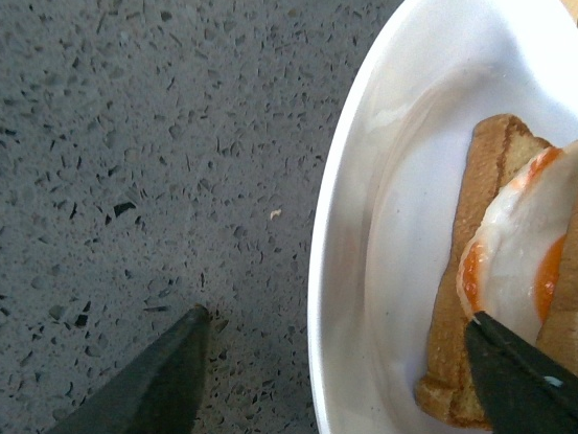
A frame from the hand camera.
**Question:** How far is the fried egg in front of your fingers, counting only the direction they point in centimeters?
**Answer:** Roughly 3 cm.

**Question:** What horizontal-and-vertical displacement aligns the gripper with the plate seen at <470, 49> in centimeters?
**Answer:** Needs 5 cm to the right and 6 cm up to point at the plate.

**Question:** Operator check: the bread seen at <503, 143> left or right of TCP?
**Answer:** I'm going with right.

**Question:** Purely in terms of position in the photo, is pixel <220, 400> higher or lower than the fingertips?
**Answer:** In the photo, pixel <220, 400> appears lower than the fingertips.

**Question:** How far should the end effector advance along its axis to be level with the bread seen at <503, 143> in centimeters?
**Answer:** 7 cm more.

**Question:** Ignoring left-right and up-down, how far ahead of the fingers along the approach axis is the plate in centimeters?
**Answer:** Roughly 6 cm.

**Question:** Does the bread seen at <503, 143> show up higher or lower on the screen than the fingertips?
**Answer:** The bread seen at <503, 143> is higher in the picture.

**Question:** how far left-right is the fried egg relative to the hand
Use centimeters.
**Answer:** 6 cm to the right.

